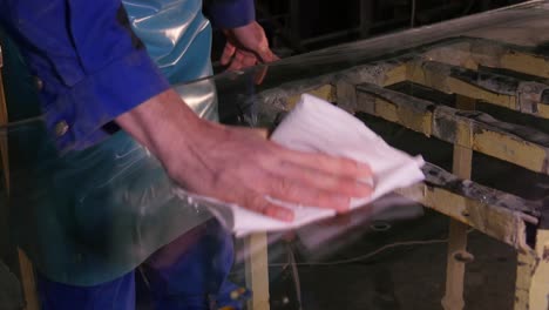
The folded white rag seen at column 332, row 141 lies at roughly 44 inches from the camera.
